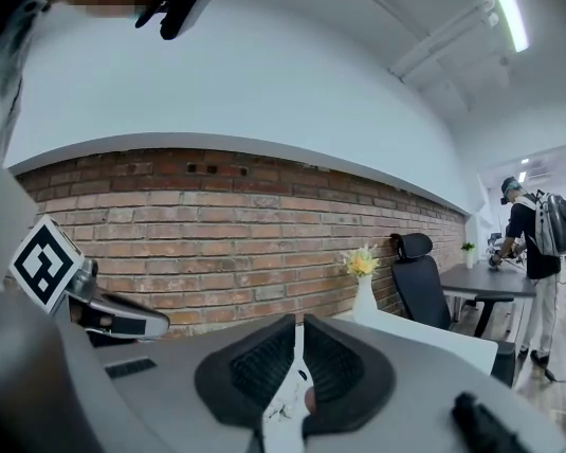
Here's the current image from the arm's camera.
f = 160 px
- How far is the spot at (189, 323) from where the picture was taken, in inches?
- 18.6 in
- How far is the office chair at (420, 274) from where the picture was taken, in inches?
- 27.4 in
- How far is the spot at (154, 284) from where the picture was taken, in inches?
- 18.0 in
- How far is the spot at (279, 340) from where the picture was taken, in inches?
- 3.2 in
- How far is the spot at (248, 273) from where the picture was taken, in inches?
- 22.3 in
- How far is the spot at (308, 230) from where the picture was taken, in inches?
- 26.4 in
